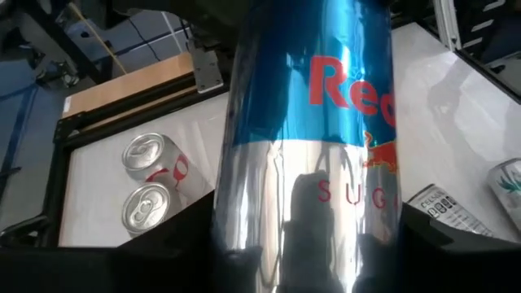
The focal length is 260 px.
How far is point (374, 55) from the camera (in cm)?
7.4
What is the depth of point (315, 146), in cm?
6.3
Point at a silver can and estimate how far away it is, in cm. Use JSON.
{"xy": [503, 178], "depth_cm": 29.9}
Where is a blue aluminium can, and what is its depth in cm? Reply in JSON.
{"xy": [308, 202], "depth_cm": 6.0}
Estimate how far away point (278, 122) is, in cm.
6.6
